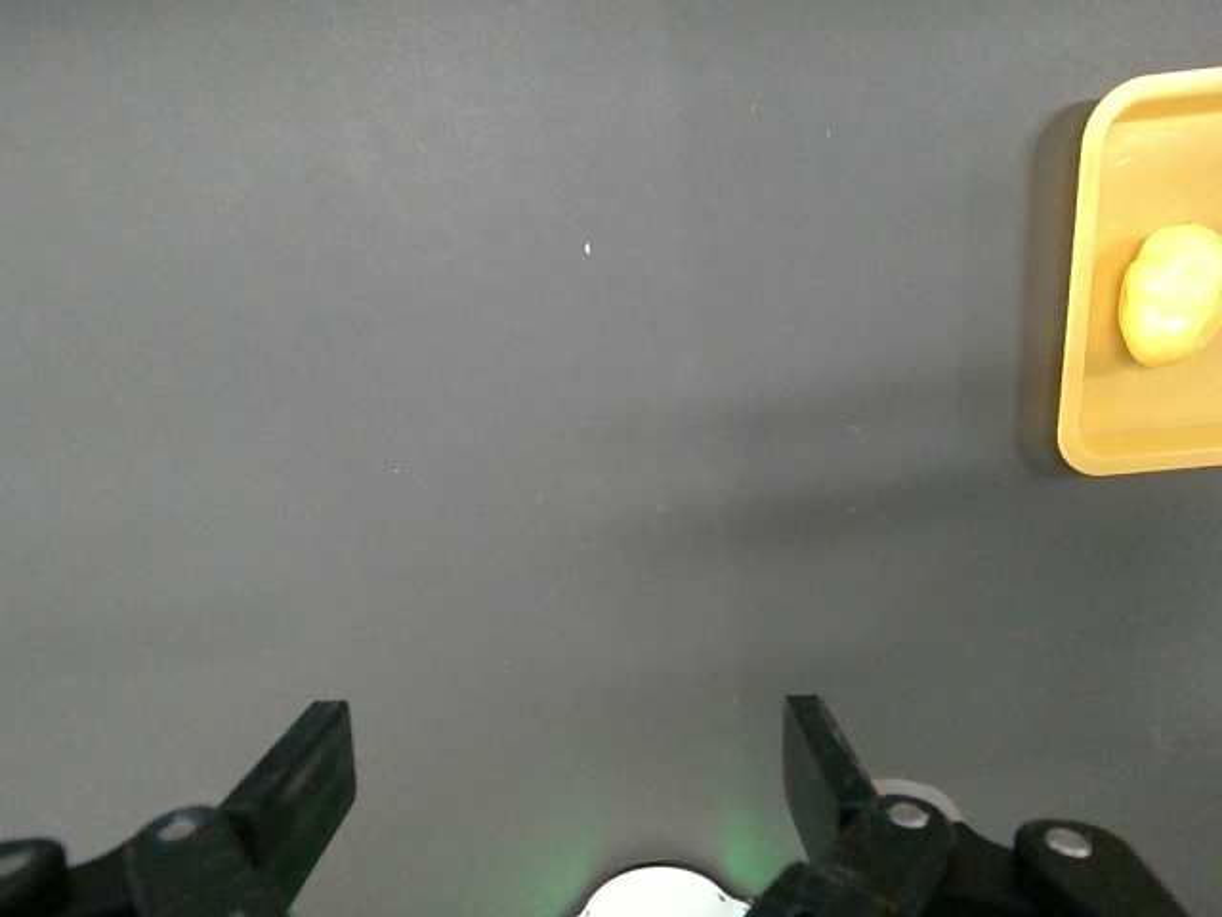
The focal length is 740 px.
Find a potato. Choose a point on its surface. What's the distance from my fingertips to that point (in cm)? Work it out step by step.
Where the fingertips would meet: pixel (570, 746), depth ~ 16.4 cm
Potato: pixel (1169, 293), depth ~ 47.8 cm
Ahead = object depth - fingertip depth = 47.8 - 16.4 = 31.4 cm
Right of the fingertips ~ 37.0 cm
Down from the fingertips ~ -17.5 cm
Straight-line distance = sqrt(ahead**2 + right**2 + down**2) = sqrt(31.4**2 + 37.0**2 + (-17.5)**2) = 51.6 cm
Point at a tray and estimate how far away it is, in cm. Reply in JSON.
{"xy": [1089, 411], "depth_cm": 54.4}
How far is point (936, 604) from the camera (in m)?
0.597
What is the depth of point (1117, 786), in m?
0.649
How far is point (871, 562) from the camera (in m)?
0.586
